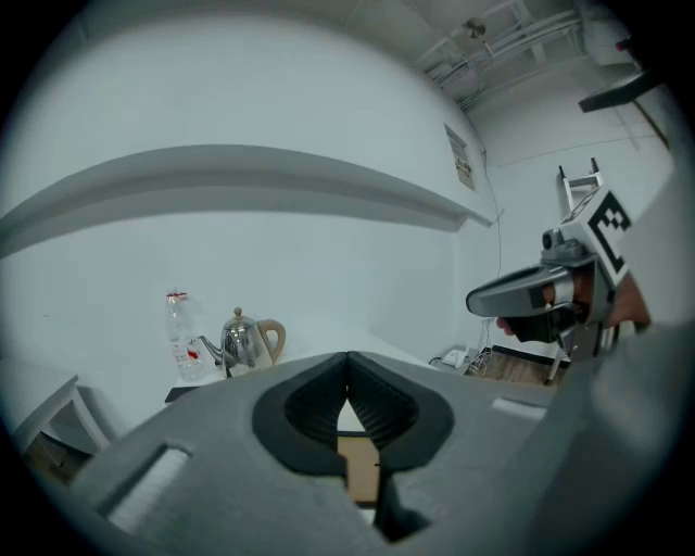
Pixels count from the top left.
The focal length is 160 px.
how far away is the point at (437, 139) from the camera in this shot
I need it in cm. ~81.2 centimetres
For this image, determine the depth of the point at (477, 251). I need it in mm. ~1244 millimetres
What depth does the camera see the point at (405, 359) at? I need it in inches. ~19.8 inches
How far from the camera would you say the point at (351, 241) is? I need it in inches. ~27.4 inches
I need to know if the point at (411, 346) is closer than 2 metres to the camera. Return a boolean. True
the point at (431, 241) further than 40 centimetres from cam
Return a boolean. True
